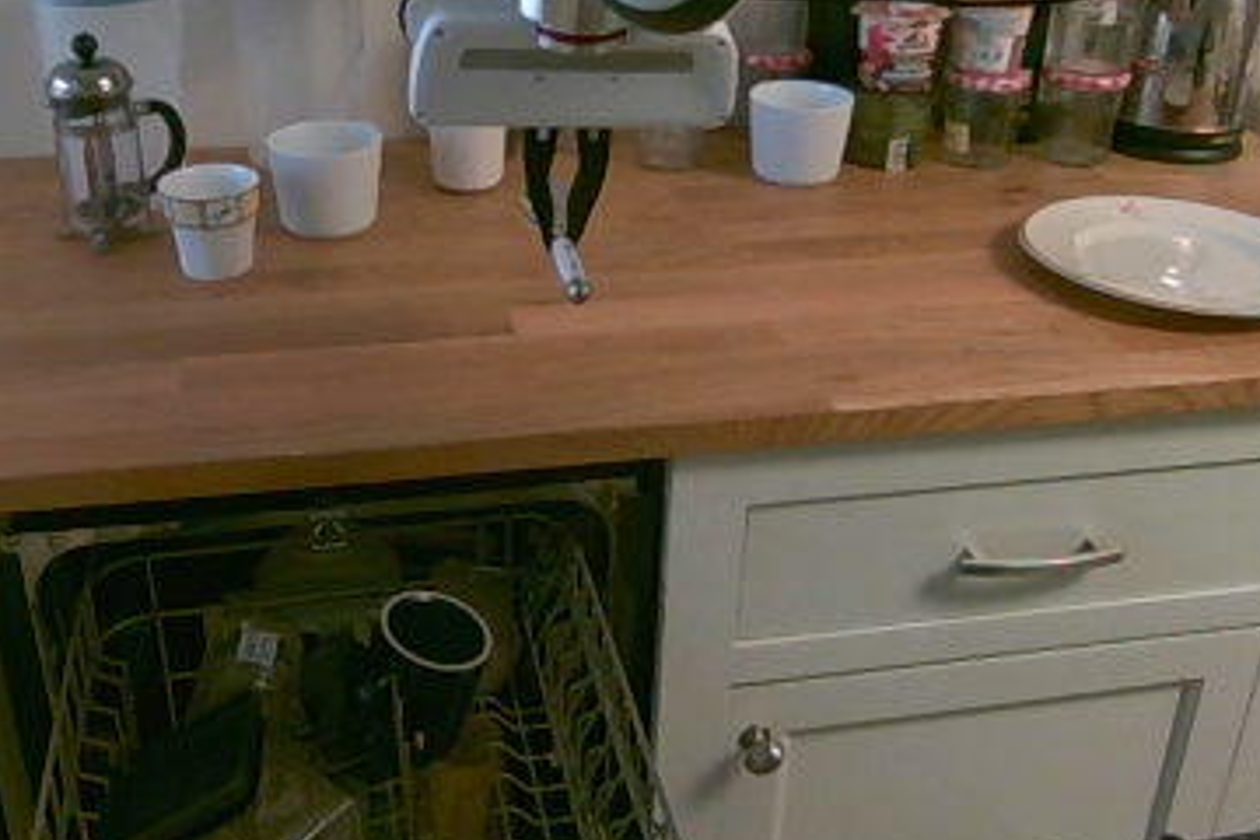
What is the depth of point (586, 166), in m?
0.906
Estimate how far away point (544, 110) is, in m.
0.871
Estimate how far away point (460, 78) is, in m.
0.855
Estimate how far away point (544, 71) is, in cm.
85.5
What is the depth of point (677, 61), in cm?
85.7
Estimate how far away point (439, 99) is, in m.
0.863
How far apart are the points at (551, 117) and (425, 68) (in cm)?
8.5
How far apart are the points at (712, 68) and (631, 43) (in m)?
0.053
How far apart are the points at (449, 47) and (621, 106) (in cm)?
11.4
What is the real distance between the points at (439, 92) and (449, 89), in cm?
0.7
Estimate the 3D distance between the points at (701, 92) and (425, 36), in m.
0.175
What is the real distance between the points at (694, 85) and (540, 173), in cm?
11.4
